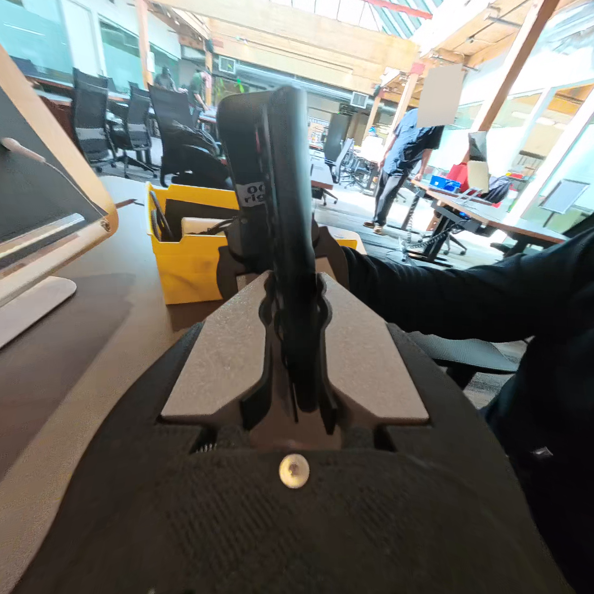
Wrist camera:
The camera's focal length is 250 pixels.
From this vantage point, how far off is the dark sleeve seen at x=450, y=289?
36.8 cm
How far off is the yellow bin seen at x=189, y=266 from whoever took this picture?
29.7 cm
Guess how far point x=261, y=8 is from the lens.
487.2 cm
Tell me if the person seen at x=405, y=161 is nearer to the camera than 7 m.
yes
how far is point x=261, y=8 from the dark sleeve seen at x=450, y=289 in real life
727.3 cm
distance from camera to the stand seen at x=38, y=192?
23.2 cm
